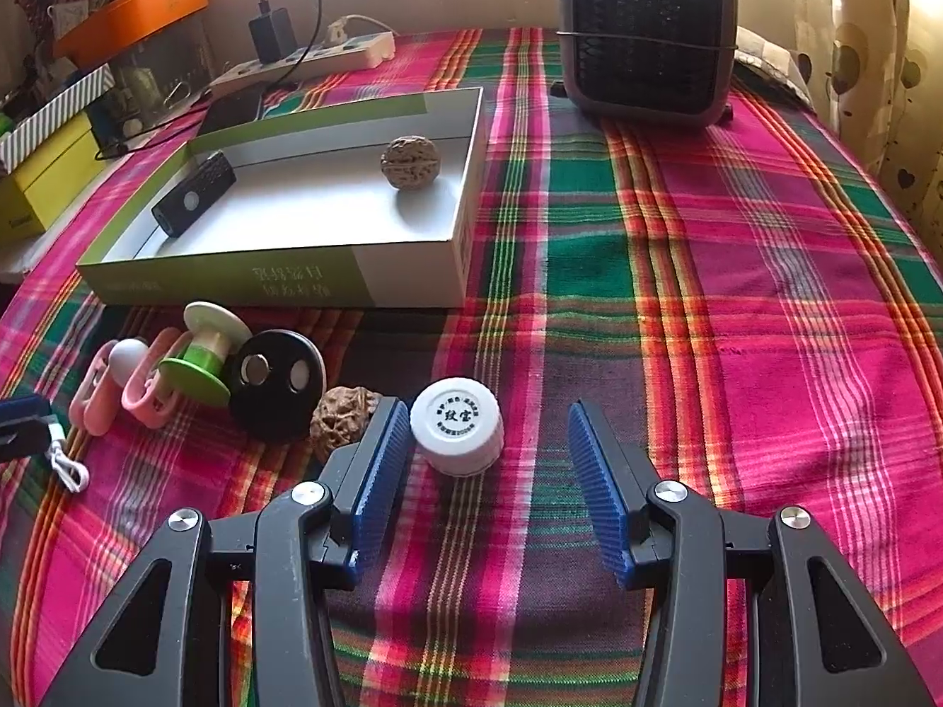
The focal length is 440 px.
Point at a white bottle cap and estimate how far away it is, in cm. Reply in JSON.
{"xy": [458, 426], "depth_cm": 12.2}
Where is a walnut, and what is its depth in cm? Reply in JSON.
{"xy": [339, 420], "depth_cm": 12.1}
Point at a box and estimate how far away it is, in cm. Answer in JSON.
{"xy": [312, 228], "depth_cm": 22.1}
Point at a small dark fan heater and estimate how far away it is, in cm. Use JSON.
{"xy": [646, 33], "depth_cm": 21.9}
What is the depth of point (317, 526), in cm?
7.1
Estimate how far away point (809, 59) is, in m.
0.336
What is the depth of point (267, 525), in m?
0.065
